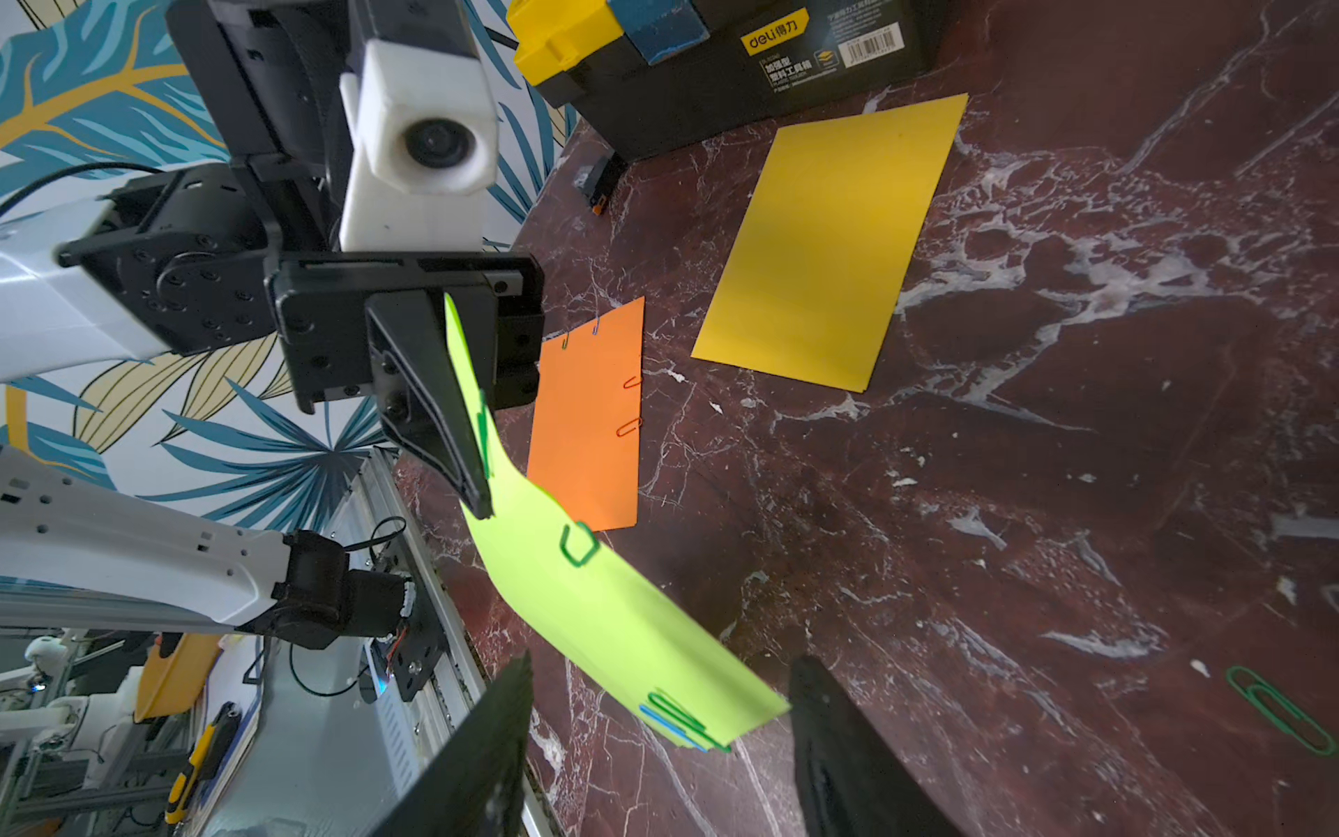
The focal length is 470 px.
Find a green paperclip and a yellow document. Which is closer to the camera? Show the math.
Green paperclip: at (579, 562), depth ≈ 11.5 cm
Yellow document: at (820, 257), depth ≈ 35.3 cm
Compare the depths: 11.5 < 35.3
Closer: green paperclip
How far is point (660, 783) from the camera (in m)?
0.30
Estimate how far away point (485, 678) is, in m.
0.44
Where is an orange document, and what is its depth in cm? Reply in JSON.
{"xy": [588, 405], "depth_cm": 46.2}
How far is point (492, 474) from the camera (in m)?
0.15
